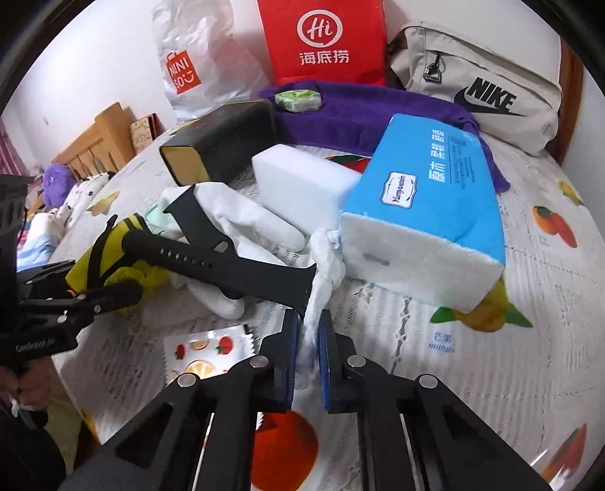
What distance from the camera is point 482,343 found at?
10.6 cm

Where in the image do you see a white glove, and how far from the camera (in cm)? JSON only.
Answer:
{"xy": [250, 223], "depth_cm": 15.2}

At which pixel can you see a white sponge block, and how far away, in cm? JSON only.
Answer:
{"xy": [303, 185], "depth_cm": 14.1}

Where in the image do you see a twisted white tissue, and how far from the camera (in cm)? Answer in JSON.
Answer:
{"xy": [321, 280], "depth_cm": 12.5}

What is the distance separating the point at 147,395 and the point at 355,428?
13.3 centimetres

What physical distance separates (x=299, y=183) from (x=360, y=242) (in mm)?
56

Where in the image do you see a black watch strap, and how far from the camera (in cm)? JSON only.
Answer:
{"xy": [212, 257], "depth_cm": 13.0}

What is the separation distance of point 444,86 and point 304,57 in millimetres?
268

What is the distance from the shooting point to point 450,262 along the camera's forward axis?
9.6cm

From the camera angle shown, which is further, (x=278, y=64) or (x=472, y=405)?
(x=278, y=64)

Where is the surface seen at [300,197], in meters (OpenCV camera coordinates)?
(-0.005, -0.039, 0.149)

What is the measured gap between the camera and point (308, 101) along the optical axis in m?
0.32

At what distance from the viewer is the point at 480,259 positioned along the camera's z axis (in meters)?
0.09

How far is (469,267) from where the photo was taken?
91 millimetres

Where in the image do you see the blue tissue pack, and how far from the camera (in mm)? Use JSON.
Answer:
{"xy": [427, 212], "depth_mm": 98}

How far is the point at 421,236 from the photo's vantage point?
0.10m

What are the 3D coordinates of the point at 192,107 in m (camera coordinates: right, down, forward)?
(-0.262, -0.341, 0.403)

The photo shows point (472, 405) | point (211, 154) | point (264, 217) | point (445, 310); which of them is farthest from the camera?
point (211, 154)

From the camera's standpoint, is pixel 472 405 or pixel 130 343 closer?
pixel 472 405

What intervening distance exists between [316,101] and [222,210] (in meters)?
0.29

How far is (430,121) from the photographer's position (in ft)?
0.52

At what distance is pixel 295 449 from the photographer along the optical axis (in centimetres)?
8.9
